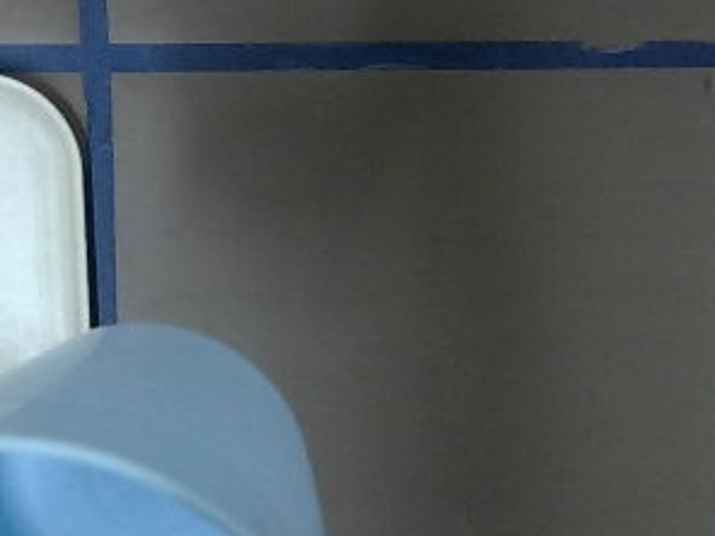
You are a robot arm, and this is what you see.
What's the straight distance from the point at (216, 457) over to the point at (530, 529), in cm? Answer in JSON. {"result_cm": 32.1}
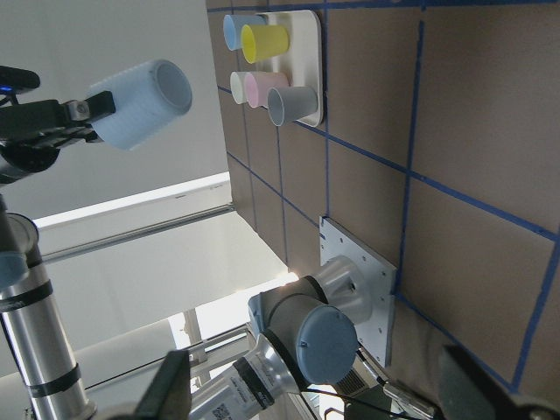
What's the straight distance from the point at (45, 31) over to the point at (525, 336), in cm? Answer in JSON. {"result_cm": 238.3}
